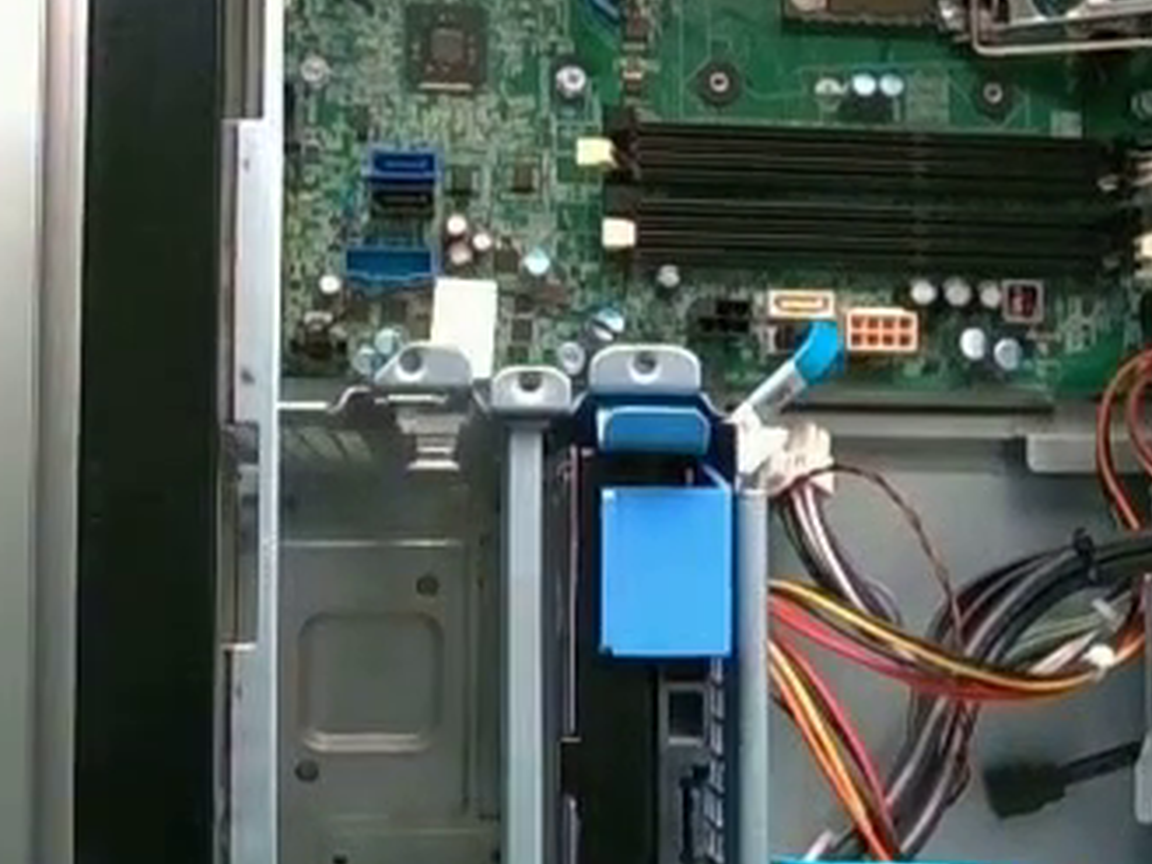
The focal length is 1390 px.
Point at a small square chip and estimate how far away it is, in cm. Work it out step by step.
Location: (442, 33)
Opposite edges: (446, 5), (446, 92)
Apparent size = 92 − 5 = 87 px
True size ≈ 2.3 cm
Distance from the camera = focal length × true size ÷ apparent size = 1390 × 2.3 ÷ 87 = 36.7 cm
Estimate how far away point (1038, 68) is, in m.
0.374
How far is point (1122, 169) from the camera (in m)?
0.364
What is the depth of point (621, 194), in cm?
33.9
